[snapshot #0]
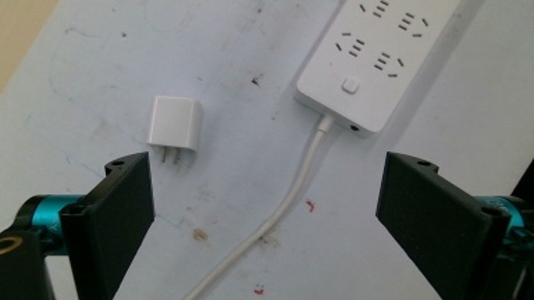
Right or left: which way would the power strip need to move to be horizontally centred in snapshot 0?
left
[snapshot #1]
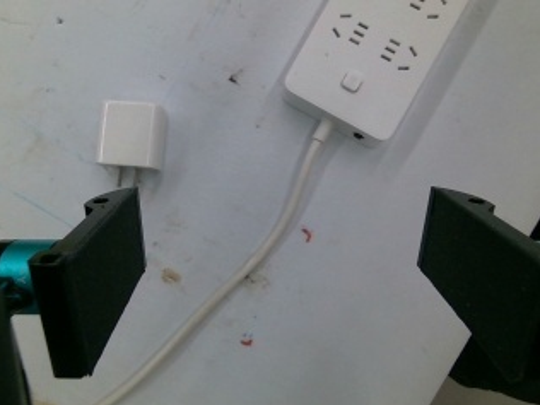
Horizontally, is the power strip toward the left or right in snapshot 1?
right
